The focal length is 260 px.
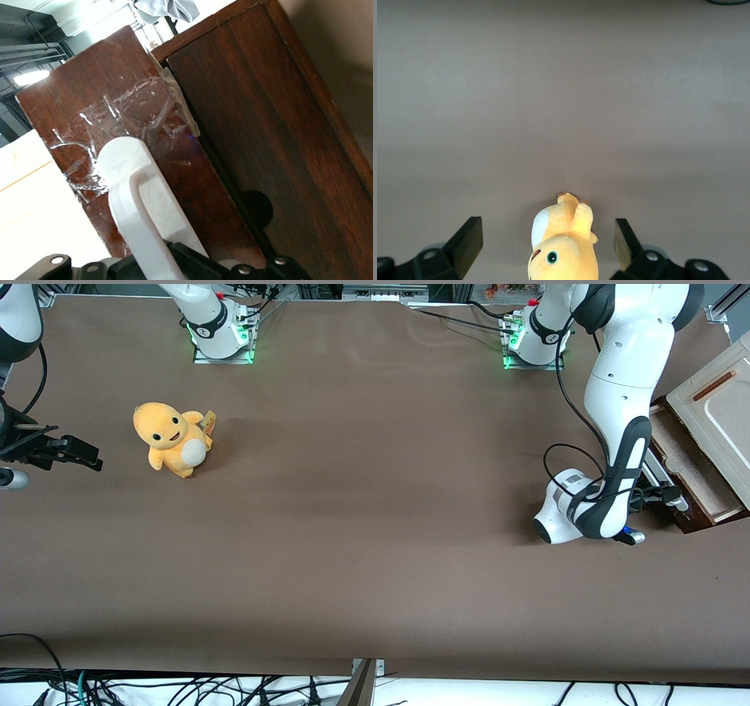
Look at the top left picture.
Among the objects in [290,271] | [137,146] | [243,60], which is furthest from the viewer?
[243,60]

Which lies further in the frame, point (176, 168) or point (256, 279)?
point (176, 168)

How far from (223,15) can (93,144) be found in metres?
0.17

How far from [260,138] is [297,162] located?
0.04 meters

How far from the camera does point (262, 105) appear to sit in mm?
237

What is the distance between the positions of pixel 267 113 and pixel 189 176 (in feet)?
0.39

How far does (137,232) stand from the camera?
0.11m

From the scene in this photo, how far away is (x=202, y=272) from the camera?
10.8 cm

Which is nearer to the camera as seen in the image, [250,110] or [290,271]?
[290,271]

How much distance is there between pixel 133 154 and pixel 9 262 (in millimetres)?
225

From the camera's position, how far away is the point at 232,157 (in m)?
0.24

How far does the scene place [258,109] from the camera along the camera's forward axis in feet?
0.78

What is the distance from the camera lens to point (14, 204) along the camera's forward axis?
0.815ft

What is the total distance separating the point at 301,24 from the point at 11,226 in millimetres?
332

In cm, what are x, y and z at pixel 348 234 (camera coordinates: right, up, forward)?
(15.5, -9.1, 24.3)

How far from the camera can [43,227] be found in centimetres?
25.3

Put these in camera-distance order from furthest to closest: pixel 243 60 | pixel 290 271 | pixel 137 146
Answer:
pixel 243 60
pixel 137 146
pixel 290 271

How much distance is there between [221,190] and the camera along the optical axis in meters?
0.16

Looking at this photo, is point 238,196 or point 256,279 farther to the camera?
point 238,196

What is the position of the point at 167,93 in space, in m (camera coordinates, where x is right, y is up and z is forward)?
(-0.011, 0.027, 0.150)

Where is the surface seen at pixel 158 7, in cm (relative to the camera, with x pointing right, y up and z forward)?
(-12.5, 59.3, 116.5)

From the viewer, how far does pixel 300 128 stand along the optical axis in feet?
0.78

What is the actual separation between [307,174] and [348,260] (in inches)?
3.77
